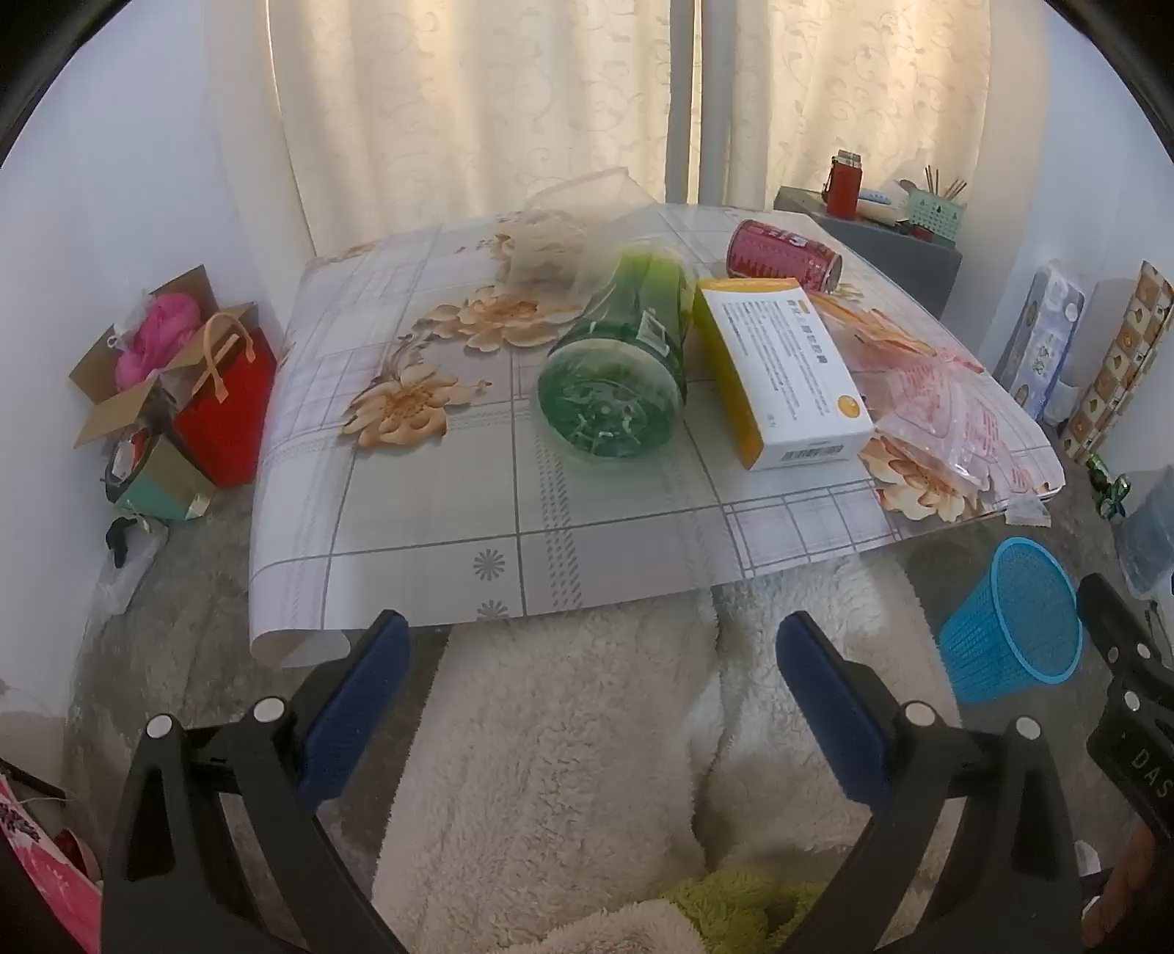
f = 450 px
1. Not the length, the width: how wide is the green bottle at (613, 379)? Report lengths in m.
Looks like 0.054m.
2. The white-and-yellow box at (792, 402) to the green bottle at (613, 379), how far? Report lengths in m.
Estimated: 0.091m.
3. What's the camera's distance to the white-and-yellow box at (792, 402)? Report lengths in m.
The depth is 0.200m.
